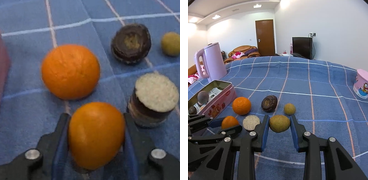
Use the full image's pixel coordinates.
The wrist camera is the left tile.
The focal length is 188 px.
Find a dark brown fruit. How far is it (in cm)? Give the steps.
Pixel: (131, 48)
Endpoints: (115, 33), (147, 53)
Apparent span = sqrt((147 - 115)^2 + (53 - 33)^2) = 38 px
True span ≈ 3.7 cm
Depth = focal length * true span / apparent span = 188 * 3.7 / 38 = 18.3 cm
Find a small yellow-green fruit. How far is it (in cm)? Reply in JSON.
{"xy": [173, 44], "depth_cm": 18.3}
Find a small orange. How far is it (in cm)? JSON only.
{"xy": [95, 138], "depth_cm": 9.4}
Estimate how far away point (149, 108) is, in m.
0.117
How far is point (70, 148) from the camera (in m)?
0.100
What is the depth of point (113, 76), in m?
0.171
